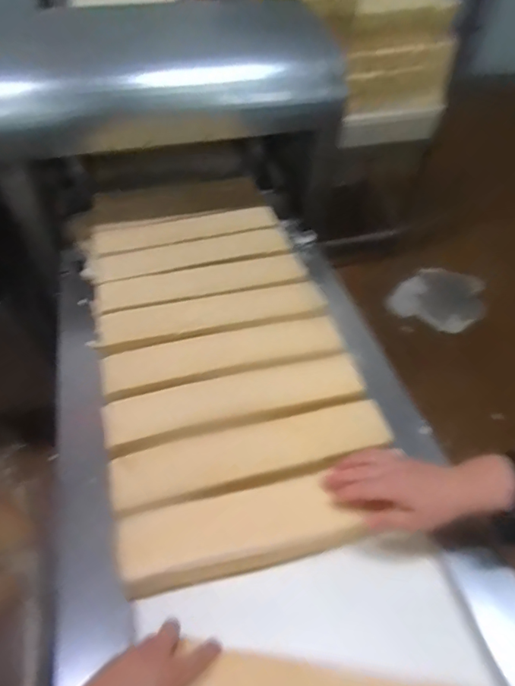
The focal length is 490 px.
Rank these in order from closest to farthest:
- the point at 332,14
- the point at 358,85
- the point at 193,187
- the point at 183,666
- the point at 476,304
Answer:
the point at 183,666, the point at 193,187, the point at 332,14, the point at 358,85, the point at 476,304

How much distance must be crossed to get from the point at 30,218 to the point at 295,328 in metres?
0.88

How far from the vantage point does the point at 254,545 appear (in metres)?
0.58

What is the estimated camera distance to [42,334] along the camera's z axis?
1689 millimetres

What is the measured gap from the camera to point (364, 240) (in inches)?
89.92

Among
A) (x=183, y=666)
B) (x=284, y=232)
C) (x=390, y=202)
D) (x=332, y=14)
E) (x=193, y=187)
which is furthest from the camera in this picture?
(x=390, y=202)

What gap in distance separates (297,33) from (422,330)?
1.37 m

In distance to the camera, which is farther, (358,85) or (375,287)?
(375,287)

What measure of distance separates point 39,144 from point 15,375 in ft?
3.58

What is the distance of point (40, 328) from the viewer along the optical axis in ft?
5.48

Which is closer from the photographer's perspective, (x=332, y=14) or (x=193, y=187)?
(x=193, y=187)

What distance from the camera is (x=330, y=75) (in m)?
0.90

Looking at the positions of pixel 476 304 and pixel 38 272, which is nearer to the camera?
pixel 38 272

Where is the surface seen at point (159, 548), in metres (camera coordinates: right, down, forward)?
(-0.114, 0.240, 0.567)

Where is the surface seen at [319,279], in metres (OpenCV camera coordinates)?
(0.126, -0.129, 0.989)

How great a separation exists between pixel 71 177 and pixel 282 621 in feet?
3.56

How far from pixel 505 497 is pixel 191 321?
0.54m

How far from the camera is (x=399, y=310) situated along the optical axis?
2224mm

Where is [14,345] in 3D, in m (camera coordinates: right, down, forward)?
(-0.843, 0.009, 1.679)

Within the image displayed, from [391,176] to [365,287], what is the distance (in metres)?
0.54

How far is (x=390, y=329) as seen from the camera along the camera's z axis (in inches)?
89.78

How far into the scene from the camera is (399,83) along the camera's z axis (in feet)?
5.42

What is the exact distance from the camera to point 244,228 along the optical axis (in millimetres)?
1034
